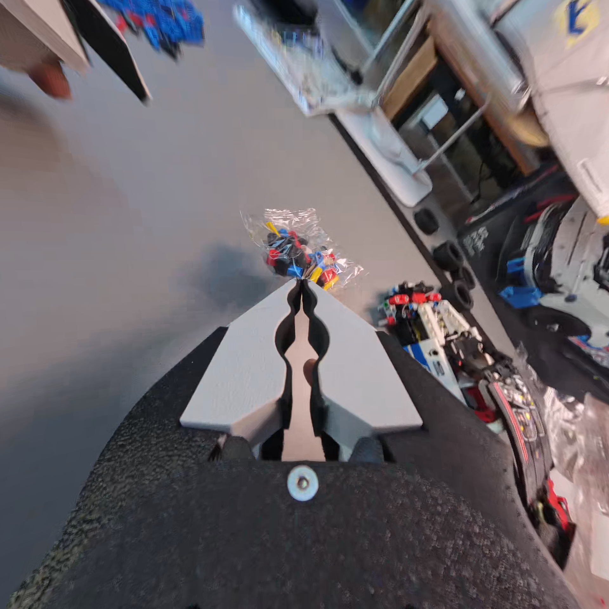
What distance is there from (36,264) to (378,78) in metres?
3.938

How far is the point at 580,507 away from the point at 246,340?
12.85 inches

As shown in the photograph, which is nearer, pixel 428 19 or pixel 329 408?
pixel 329 408

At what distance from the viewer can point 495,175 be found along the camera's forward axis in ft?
4.344

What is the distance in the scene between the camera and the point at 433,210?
1.508 feet

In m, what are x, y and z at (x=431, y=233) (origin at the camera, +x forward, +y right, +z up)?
(0.403, 0.200, 0.112)

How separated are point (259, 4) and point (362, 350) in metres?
0.569

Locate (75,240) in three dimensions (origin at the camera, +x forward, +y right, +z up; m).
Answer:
(0.146, -0.131, 0.037)

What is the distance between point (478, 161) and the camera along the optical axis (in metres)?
3.836

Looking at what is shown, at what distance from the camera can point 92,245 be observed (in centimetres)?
15.1

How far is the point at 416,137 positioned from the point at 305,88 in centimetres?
322.8

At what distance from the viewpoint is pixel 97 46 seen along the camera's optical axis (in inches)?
5.19

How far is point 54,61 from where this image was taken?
0.138 meters

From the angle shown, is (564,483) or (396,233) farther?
(396,233)

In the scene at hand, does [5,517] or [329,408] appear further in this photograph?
[5,517]

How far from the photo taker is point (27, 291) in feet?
0.418

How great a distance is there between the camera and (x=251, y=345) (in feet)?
0.288
